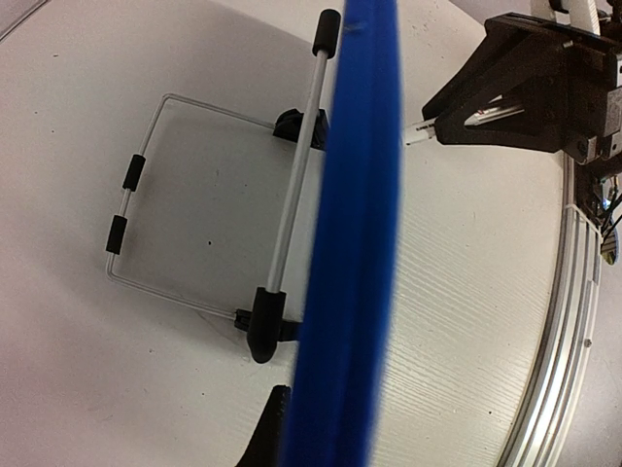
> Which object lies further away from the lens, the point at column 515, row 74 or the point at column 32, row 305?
The point at column 32, row 305
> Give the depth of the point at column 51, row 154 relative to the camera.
8.8 in
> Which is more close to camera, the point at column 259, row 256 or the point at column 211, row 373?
The point at column 211, row 373
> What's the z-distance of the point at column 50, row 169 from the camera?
8.6 in
